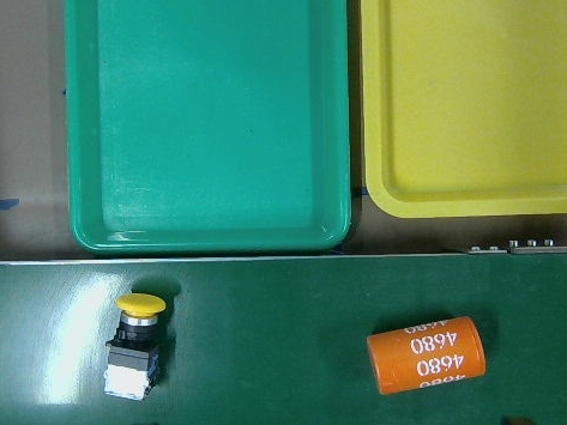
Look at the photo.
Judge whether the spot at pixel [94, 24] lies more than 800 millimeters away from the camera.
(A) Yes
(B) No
(B)

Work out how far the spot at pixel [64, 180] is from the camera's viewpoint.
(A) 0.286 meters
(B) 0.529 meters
(B)

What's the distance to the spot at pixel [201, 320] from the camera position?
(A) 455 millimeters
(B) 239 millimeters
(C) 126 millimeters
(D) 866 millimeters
(A)

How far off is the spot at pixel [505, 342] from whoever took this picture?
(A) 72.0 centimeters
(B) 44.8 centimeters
(B)

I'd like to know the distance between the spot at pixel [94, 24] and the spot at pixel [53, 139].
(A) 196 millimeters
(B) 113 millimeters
(B)

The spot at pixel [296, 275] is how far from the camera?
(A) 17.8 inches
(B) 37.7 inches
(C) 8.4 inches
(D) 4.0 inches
(A)

